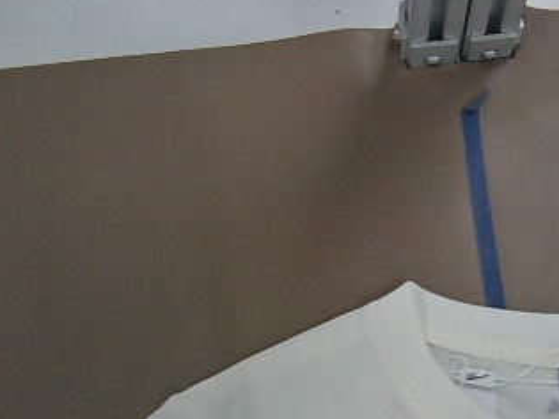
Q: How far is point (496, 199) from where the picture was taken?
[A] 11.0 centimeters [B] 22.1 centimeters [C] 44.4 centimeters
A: C
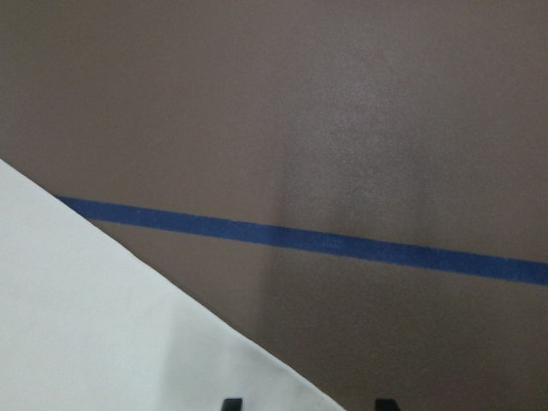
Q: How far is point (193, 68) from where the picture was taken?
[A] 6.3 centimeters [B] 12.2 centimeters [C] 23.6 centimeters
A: C
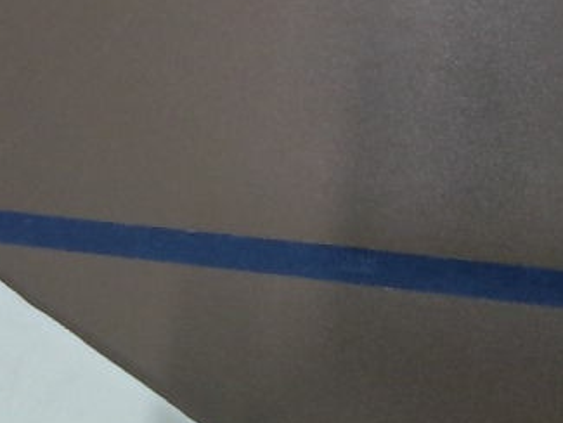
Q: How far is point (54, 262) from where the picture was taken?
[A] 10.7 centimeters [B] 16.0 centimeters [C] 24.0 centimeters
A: C
